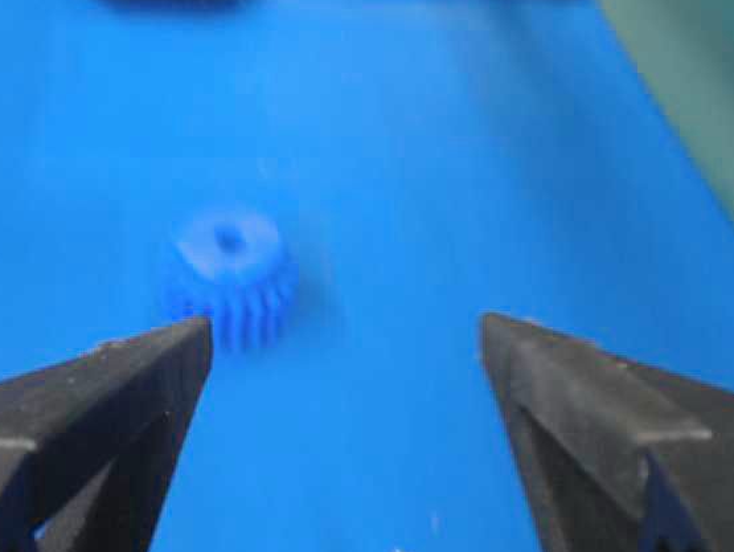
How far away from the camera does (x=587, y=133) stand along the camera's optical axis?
22.07 inches

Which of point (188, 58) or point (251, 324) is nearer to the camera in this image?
point (251, 324)

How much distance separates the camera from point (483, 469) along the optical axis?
373 mm

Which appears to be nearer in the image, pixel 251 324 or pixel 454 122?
pixel 251 324

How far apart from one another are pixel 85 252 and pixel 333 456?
0.554 feet

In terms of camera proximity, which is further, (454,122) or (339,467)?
(454,122)

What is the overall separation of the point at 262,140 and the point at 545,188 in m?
0.171

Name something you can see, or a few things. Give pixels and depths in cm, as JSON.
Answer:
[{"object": "gear", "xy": [234, 278], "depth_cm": 38.0}]

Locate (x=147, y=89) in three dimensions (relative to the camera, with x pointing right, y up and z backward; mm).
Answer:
(-136, 116, -534)

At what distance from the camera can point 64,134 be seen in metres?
0.494

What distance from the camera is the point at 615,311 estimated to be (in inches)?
17.66

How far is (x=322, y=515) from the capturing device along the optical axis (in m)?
0.350

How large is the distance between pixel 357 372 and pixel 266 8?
1.057 ft

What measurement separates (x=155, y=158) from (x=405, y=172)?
146 mm

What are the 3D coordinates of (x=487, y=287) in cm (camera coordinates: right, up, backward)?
(6.3, -0.6, -45.2)

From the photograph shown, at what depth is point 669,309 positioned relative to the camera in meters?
0.454

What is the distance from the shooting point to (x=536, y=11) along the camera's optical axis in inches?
26.05

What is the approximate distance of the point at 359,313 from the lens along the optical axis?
431mm
